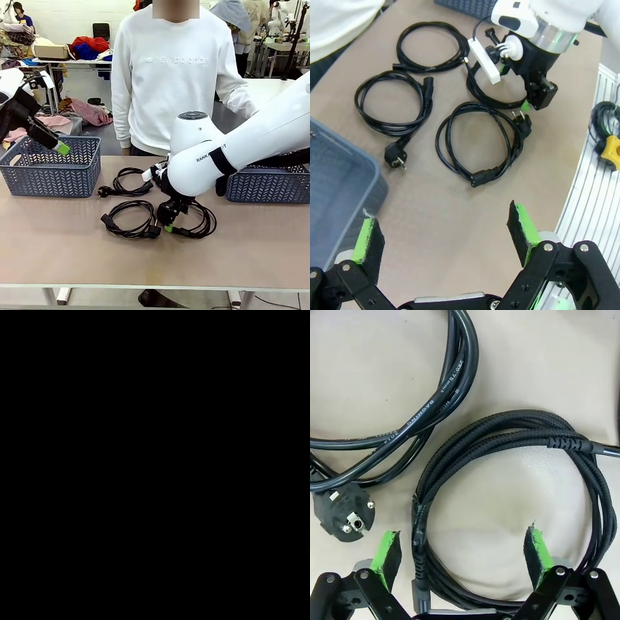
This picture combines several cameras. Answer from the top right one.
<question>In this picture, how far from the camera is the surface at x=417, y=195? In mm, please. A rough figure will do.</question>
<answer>408 mm</answer>
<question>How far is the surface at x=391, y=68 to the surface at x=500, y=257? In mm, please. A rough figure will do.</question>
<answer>448 mm</answer>
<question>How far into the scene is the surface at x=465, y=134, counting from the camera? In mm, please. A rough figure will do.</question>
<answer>453 mm</answer>
